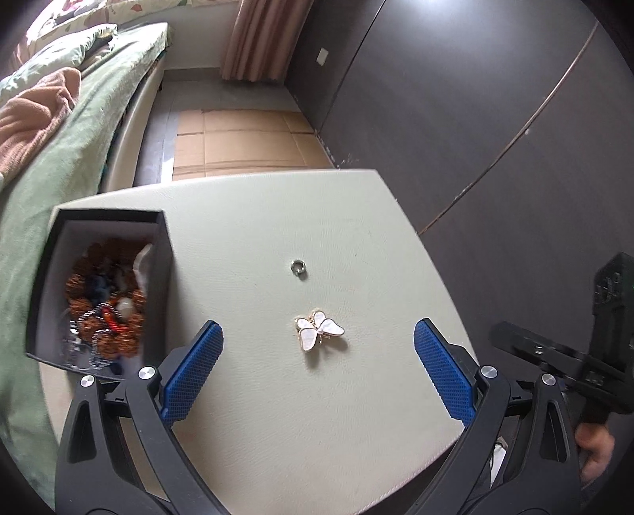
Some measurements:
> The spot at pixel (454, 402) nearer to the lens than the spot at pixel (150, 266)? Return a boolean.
true
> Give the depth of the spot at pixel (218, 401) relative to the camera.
The camera is 14.6 centimetres from the spot at pixel (218, 401).
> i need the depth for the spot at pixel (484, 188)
About 49.6 centimetres.
